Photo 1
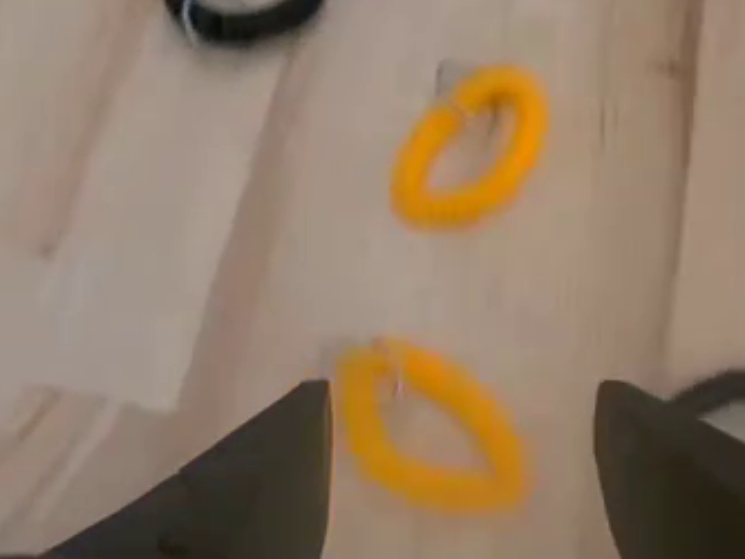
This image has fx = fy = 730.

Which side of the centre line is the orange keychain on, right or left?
right

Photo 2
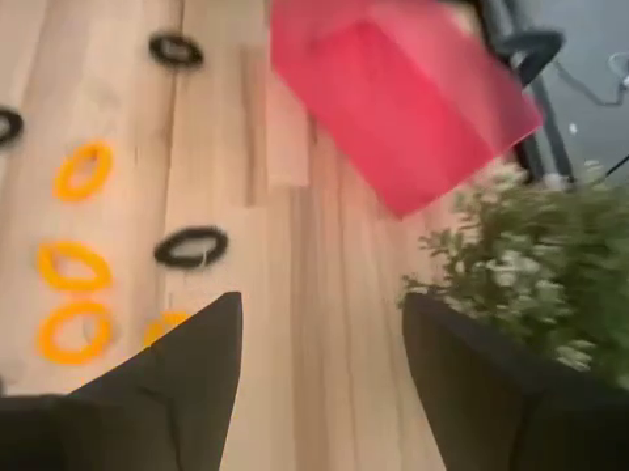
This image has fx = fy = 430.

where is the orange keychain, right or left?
left

